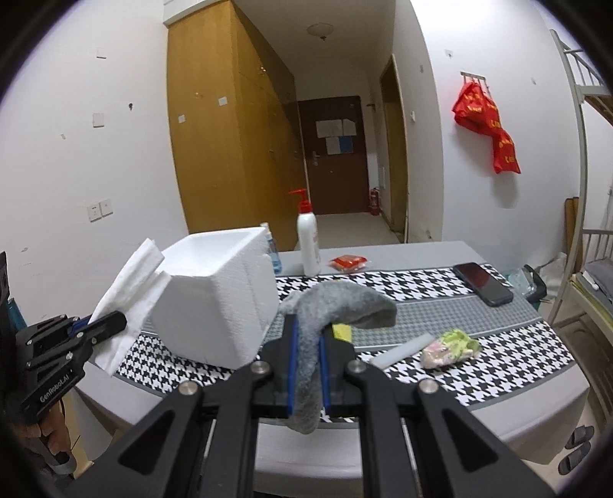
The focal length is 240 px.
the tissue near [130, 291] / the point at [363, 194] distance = 4.04 m
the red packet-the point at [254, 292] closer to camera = The point at [254, 292]
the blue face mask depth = Not visible
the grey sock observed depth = 0.11 m
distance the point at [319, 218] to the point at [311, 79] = 2.48 m
